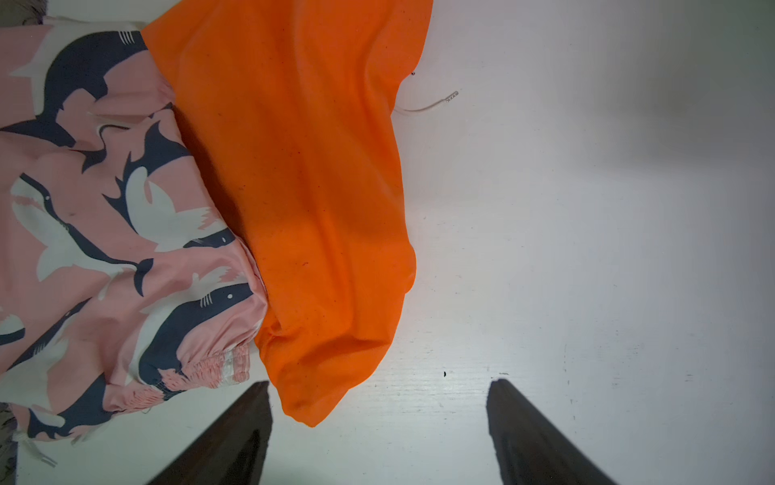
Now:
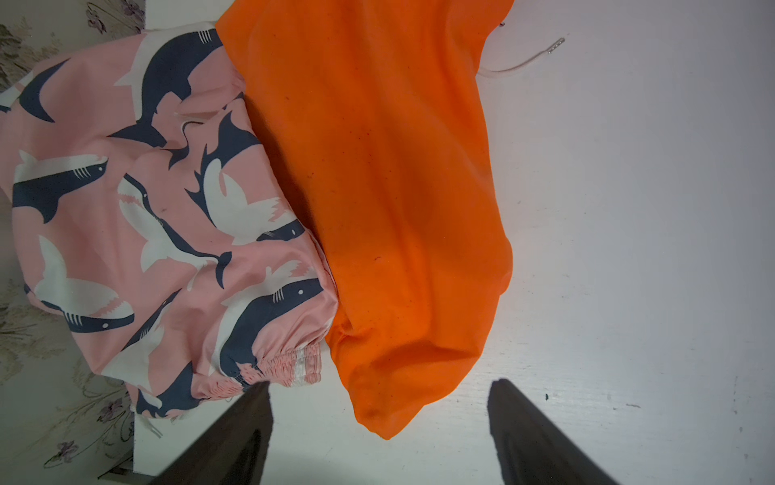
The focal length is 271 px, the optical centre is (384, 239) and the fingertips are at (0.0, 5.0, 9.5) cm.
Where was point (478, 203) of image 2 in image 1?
[389, 218]
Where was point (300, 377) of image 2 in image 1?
[228, 377]
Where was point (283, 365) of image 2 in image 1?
[210, 367]
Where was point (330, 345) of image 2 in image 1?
[259, 346]
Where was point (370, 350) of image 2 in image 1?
[299, 348]
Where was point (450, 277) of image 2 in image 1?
[368, 279]
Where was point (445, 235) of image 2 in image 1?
[364, 243]
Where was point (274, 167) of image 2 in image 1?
[205, 179]
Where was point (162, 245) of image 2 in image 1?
[66, 252]
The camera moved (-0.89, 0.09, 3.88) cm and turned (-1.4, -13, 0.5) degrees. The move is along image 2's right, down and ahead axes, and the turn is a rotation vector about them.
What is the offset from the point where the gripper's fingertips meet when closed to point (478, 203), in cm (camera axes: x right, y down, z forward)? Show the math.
In image 1: (389, 218)
Lens distortion: small
With the camera's turn undone = (389, 218) rotated by (1.4, 13, -0.5) degrees = (452, 210)
Disparity in x = 452 - 478 = -26 px
Pixels from centre = 452 - 384 = 68 px
Depth = (focal length · move right - pixels from centre · move ahead) / disparity = (271 · (-0.89) - 68 · 3.88) / (-26) = (-241.19 - 263.84) / (-26) = -505.03 / (-26) = 19.4 cm
Right of the camera ≈ 6.8 cm
Down from the camera ≈ -2.4 cm
From the fingertips = (right, down, depth) - fingertips = (6.8, -2.4, 19.4) - (0.0, 5.0, 9.5) = (6.8, -7.4, 9.9) cm
If I closed now, would that point be between the fingertips? no
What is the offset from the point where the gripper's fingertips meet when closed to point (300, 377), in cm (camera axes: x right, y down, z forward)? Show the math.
In image 1: (228, 377)
Lens distortion: small
With the camera's turn undone = (228, 377) rotated by (1.4, 13, -0.5) degrees = (304, 357)
Disparity in y = 357 - 377 = -20 px
Pixels from centre = 357 - 239 = 118 px
Depth = (focal length · move down - pixels from centre · move ahead) / disparity = (271 · 0.09 - 118 · 3.88) / (-20) = (24.39 - 457.84) / (-20) = -433.45 / (-20) = 21.7 cm
Right of the camera ≈ -6.7 cm
Down from the camera ≈ 10.4 cm
From the fingertips = (right, down, depth) - fingertips = (-6.7, 10.4, 21.7) - (0.0, 5.0, 9.5) = (-6.7, 5.4, 12.2) cm
If I closed now, would that point be between the fingertips? no
